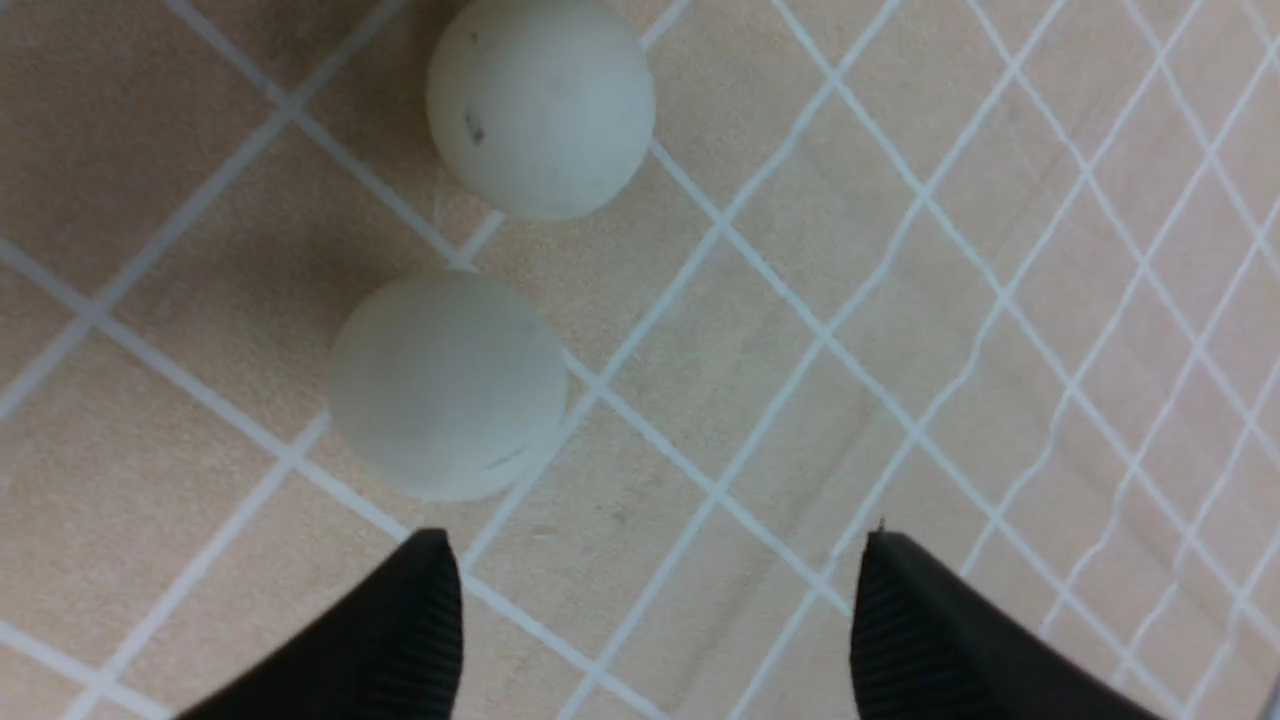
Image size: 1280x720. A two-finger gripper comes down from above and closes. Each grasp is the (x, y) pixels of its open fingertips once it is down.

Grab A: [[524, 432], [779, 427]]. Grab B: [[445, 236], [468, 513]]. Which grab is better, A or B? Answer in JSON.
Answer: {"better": "B", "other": "finger_hits_object"}

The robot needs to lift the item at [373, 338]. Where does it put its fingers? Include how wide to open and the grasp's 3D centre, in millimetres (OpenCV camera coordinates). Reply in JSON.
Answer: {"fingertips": [[412, 548], [450, 214]], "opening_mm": 59, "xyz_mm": [-37, 2, 158]}

